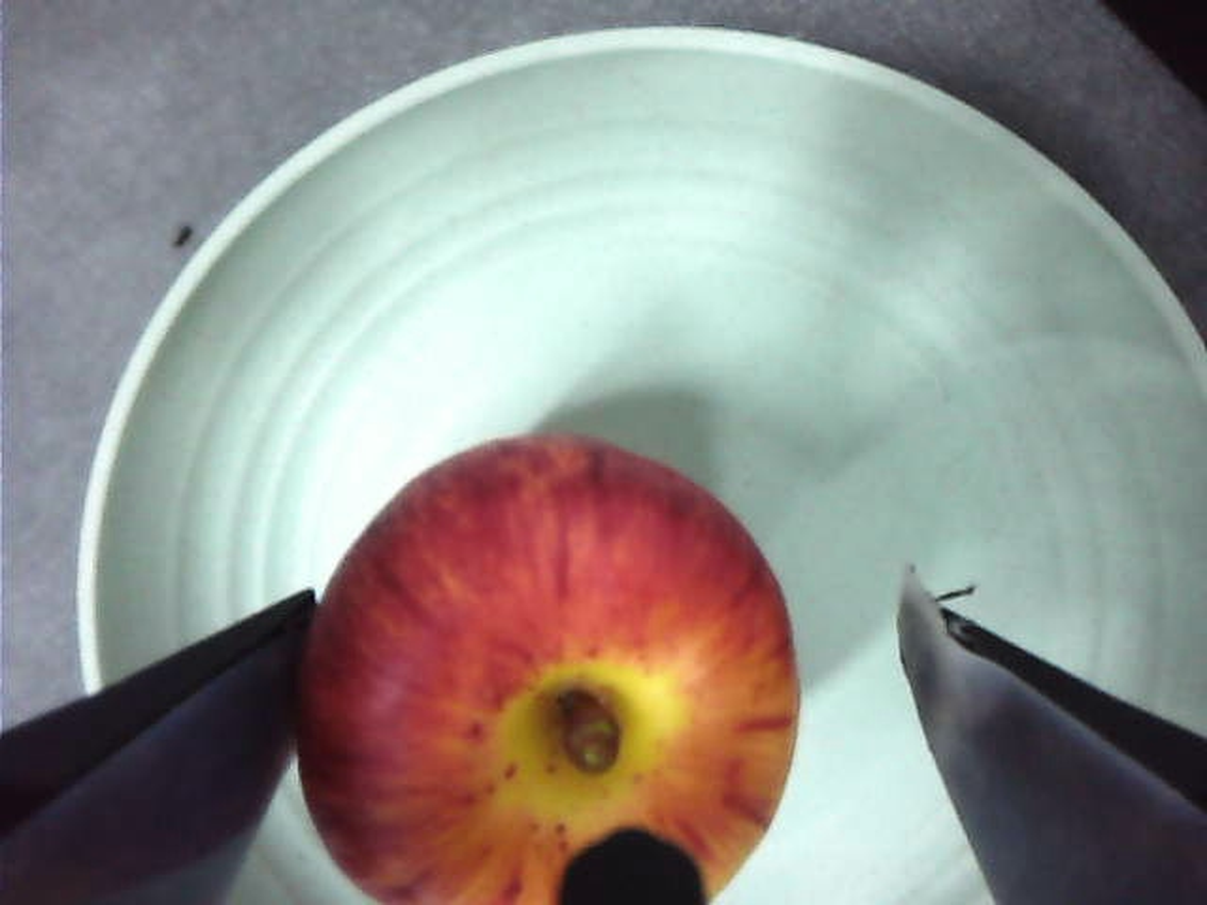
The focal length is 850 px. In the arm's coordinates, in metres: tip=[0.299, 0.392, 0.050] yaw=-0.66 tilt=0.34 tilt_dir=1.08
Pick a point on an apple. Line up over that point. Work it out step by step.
Apple: pixel (551, 658)
Spot straight below the gripper: (617, 614)
Error right in the picture ≈ -0.005 m
Error up in the picture ≈ 0.002 m
Picture right, in the arm's axes = (cos(yaw), sin(yaw)) = (cos(-0.66), sin(-0.66)) = (0.790, -0.613)
Picture up, in the arm's axes = (-sin(yaw), cos(yaw)) = (0.613, 0.790)
Move = error right · picture right + error up · picture up = -0.005 · (0.790, -0.613) + 0.002 · (0.613, 0.790) = (-0.003, 0.005) m
New position = tip + move = (0.299, 0.392) + (-0.003, 0.005) = (0.296, 0.397) m
Length of the move = √((-0.003)² + 0.005²) = 0.006 m
Lined up before the move (within 0.02 m)? 0.006 < 0.02, so yes
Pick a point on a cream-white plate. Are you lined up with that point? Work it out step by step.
Cream-white plate: pixel (751, 259)
Spot straight below the gripper: (617, 614)
Error right in the picture ≈ 0.023 m
Error up in the picture ≈ 0.061 m
Picture right, in the arm's axes = (cos(yaw), sin(yaw)) = (cos(-0.66), sin(-0.66)) = (0.790, -0.613)
Picture up, in the arm's axes = (-sin(yaw), cos(yaw)) = (0.613, 0.790)
Move = error right · picture right + error up · picture up = 0.023 · (0.790, -0.613) + 0.061 · (0.613, 0.790) = (0.056, 0.034) m
New position = tip + move = (0.299, 0.392) + (0.056, 0.034) = (0.355, 0.426) m
Length of the move = √(0.056² + 0.034²) = 0.066 m
Lined up (within 0.02 m)? 0.066 ≥ 0.02, so no
